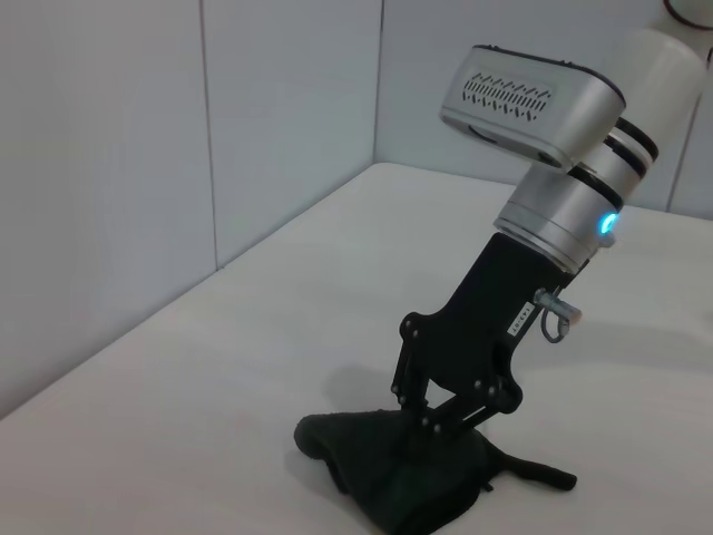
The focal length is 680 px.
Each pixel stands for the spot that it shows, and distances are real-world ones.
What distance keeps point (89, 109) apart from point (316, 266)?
282 millimetres

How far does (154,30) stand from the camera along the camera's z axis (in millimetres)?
508

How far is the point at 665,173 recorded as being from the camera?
2.734 ft

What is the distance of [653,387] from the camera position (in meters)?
0.538

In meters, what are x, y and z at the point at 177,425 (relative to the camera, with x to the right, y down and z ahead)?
(-0.119, 0.107, 0.472)

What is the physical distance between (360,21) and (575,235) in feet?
1.757

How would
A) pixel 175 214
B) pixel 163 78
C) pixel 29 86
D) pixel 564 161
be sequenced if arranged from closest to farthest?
pixel 564 161 → pixel 29 86 → pixel 163 78 → pixel 175 214

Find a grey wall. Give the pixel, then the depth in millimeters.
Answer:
(167, 166), 563 millimeters

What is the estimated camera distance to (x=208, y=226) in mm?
638

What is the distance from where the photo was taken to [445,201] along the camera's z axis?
2.832 ft

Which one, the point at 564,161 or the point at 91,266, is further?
the point at 91,266

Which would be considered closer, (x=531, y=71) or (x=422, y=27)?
(x=531, y=71)

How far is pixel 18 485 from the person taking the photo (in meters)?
0.418

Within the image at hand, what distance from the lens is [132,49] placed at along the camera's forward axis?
0.493 metres

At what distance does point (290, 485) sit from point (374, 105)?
62.5 cm

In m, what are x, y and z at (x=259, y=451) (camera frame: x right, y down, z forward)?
(-0.060, 0.121, 0.453)

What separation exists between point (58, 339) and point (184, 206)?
0.157 meters

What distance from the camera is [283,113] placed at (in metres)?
0.711
